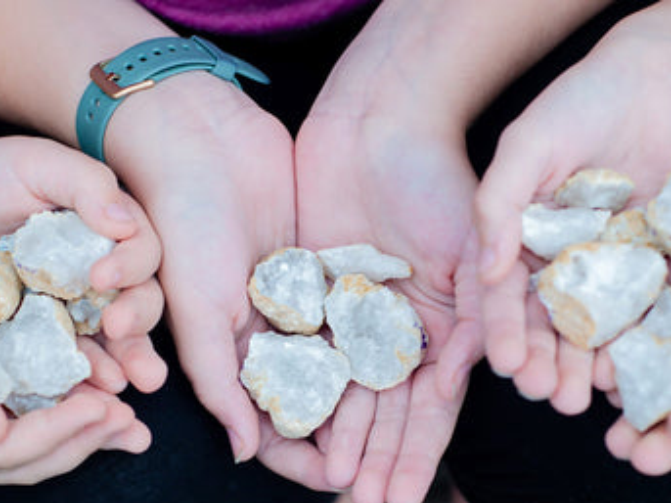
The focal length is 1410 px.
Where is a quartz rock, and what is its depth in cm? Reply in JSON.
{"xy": [599, 290], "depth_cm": 46.3}
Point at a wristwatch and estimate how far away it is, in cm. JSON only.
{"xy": [145, 77], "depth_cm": 53.3}
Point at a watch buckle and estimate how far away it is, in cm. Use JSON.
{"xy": [114, 83], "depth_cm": 52.9}
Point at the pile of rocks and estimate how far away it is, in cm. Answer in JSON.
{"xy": [638, 271], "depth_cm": 47.2}
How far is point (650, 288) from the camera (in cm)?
47.2
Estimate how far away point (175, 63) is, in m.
0.539
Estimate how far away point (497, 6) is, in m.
0.551
